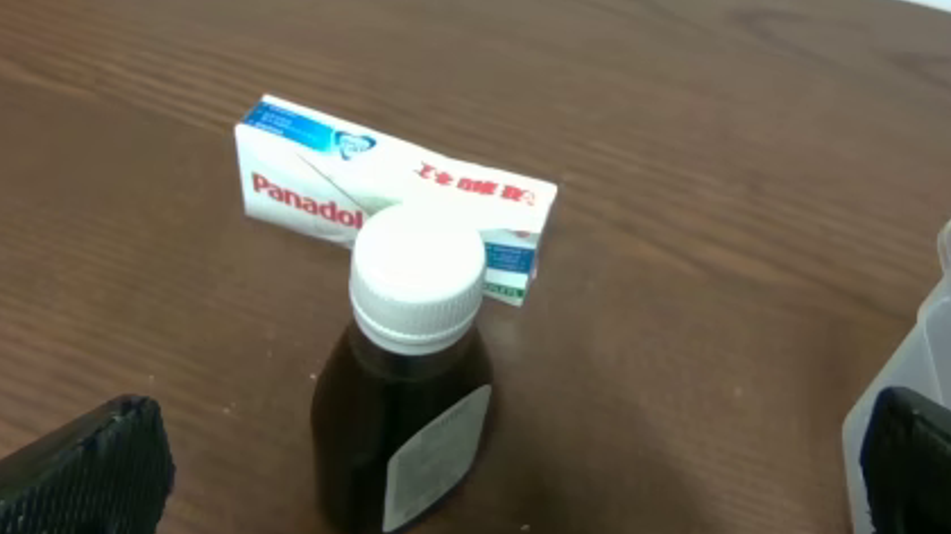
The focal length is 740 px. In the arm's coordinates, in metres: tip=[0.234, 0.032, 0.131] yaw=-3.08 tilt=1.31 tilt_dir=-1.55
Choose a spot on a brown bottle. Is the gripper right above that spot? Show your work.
Brown bottle: pixel (406, 383)
Where the gripper would land: below the image
Gap right in the image ≈ -0.010 m
Gap up in the image ≈ 0.046 m
Image right, in the arm's axes = (cos(yaw), sin(yaw)) = (cos(-3.08), sin(-3.08)) = (-0.998, -0.062)
Image up, in the arm's axes = (-sin(yaw), cos(yaw)) = (0.062, -0.998)
Move = gap right × image right + gap up × image up = -0.010 × (-0.998, -0.062) + 0.046 × (0.062, -0.998) = (0.013, -0.045) m
Target = tip + move = (0.234, 0.032) + (0.013, -0.045) = (0.247, -0.013) m
Length of the move = √(0.013² + (-0.045)²) = 0.047 m
Lined up (within 0.02 m)? 0.047 ≥ 0.02, so no
